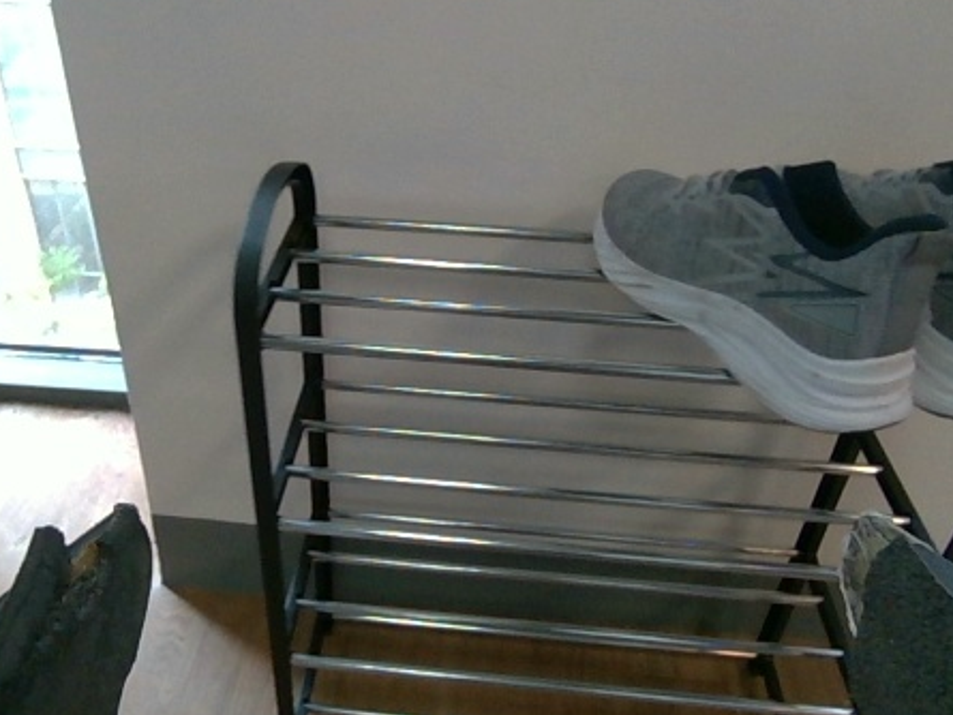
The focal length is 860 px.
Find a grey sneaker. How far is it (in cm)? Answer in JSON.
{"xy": [806, 296], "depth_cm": 41.0}
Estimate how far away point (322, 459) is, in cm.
80.0
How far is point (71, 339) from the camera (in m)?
1.390
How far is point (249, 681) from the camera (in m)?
0.845
